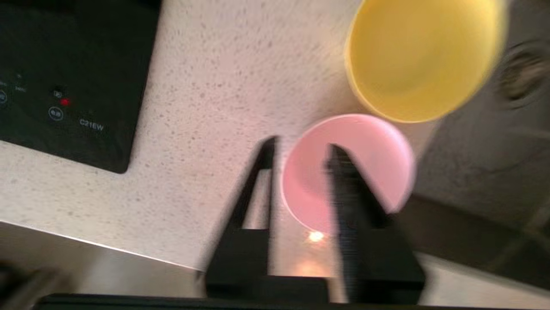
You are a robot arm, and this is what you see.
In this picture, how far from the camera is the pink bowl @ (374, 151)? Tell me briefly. Around 28.3 cm.
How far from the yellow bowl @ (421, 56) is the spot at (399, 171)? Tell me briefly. Roughly 11.1 cm in a straight line.
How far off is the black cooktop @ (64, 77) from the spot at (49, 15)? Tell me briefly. Looks like 4.9 cm.
